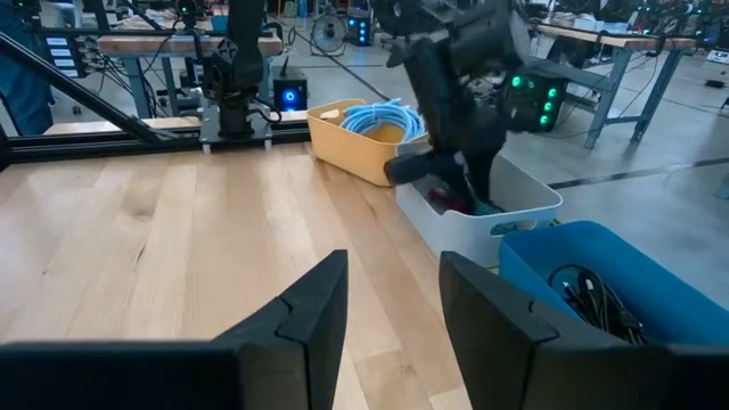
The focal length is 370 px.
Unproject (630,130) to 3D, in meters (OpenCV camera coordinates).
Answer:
(2.562, -0.695, 3.501)

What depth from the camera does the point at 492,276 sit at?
87mm

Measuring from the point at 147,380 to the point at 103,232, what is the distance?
0.51m

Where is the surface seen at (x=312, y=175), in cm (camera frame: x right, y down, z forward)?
(-8.0, -4.4, 59.8)

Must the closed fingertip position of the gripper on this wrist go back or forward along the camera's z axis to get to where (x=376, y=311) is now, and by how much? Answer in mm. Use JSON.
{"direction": "forward", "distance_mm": 252}

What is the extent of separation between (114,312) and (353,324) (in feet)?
0.74

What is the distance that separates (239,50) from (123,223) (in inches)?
12.49

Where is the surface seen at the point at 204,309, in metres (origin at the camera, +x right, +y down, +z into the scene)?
(-0.151, 0.102, 0.353)

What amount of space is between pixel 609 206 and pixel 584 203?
0.15 meters

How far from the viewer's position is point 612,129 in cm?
352.1

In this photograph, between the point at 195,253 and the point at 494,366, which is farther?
the point at 195,253

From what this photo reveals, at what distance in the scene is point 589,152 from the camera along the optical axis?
3.01 m

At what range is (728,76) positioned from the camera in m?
4.79

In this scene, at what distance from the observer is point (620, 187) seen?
248.0 centimetres

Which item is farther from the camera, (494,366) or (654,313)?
(654,313)

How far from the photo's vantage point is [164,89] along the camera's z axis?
2.93m

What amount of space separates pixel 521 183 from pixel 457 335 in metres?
0.41

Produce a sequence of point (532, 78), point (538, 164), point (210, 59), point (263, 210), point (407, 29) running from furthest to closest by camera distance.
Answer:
point (532, 78), point (538, 164), point (210, 59), point (263, 210), point (407, 29)

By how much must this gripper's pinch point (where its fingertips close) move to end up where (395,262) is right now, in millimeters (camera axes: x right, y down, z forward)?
(28, 50, 318)

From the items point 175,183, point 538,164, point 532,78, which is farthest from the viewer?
point 532,78

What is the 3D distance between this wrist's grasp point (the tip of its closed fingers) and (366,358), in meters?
0.24

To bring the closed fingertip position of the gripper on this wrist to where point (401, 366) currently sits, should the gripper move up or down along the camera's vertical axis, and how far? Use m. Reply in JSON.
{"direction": "down", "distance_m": 0.119}

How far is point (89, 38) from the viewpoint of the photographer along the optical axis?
5.359 ft

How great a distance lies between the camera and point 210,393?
1.34 inches

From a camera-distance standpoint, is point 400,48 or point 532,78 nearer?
point 400,48

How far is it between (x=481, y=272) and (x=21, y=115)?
2538 mm

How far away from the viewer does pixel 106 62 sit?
1.67 meters
